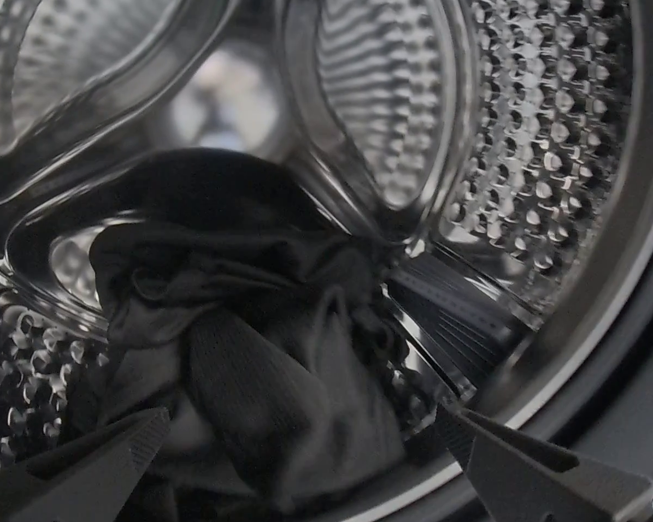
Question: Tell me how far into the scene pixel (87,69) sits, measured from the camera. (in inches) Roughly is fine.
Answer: 5 in

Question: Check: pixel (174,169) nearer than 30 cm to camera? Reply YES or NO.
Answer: YES

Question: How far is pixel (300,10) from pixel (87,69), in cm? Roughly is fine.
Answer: 15 cm

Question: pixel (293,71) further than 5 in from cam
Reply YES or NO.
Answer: YES

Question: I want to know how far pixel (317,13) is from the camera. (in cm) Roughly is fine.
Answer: 17 cm

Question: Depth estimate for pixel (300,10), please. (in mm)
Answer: 160 mm

